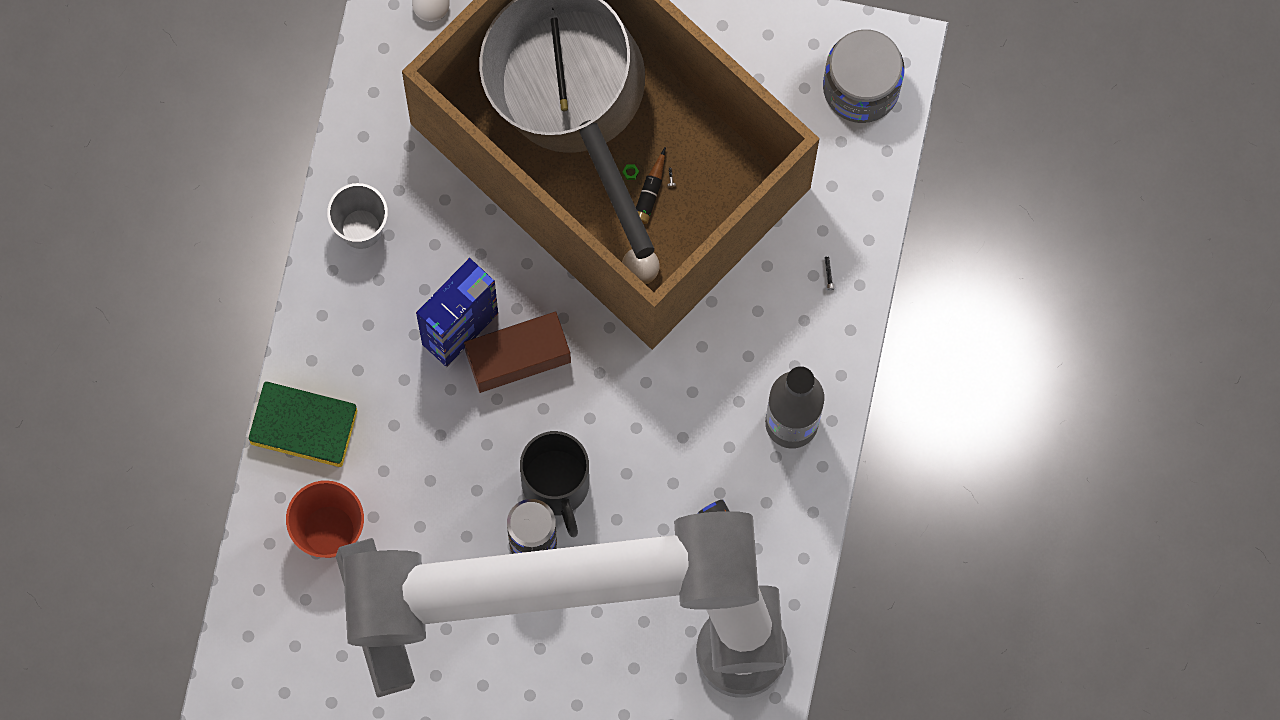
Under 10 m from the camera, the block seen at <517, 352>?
yes
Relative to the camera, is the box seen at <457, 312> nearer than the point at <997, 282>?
yes
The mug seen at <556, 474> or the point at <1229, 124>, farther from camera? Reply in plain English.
the point at <1229, 124>
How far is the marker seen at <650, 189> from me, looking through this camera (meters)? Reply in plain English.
The camera is 5.04 m from the marker seen at <650, 189>.
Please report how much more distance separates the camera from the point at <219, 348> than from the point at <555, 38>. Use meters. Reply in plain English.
Close to 0.80 m.
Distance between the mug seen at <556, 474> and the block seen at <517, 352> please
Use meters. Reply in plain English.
Around 0.14 m.
